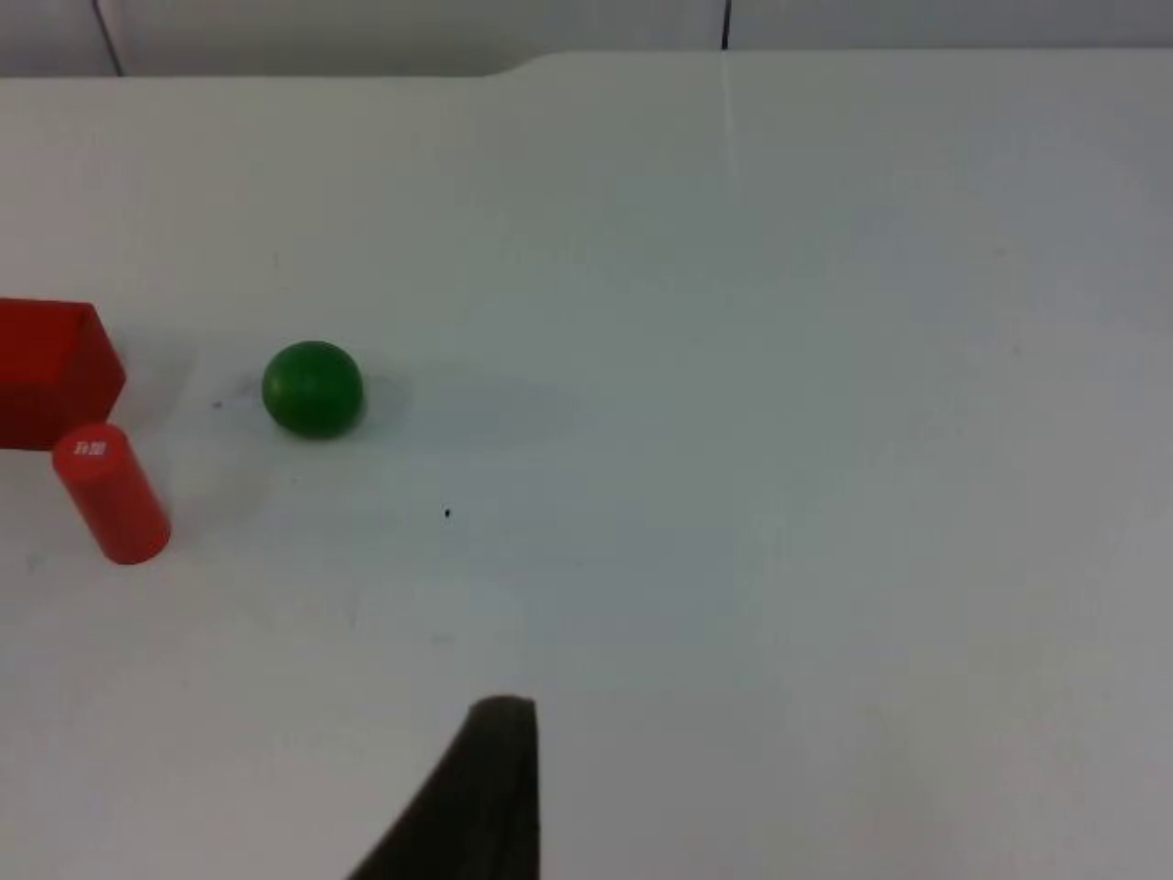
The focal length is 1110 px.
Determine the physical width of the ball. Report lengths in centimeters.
4.5 cm
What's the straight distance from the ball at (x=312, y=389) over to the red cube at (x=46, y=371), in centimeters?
Looks like 11.0 cm.
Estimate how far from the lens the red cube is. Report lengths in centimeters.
I'd say 48.1 cm.
